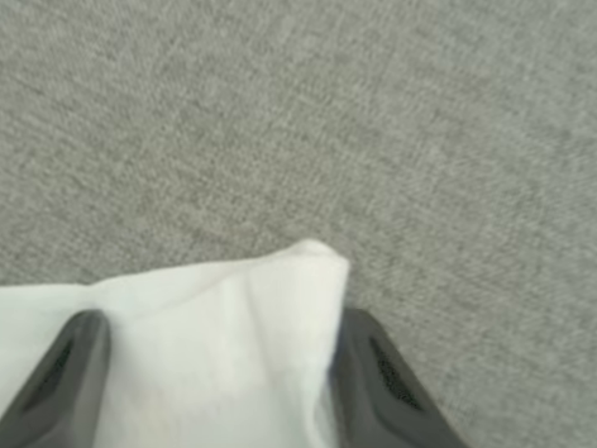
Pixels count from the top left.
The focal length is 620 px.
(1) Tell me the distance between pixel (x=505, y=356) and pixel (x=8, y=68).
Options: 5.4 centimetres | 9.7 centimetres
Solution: 9.7 centimetres
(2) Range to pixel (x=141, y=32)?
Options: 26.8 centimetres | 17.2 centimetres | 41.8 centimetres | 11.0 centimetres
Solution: 11.0 centimetres
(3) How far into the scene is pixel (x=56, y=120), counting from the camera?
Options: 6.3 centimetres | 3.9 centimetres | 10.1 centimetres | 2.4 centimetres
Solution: 10.1 centimetres
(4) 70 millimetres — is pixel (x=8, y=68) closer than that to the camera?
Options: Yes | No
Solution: No
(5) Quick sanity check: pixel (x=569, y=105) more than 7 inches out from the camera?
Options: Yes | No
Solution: No
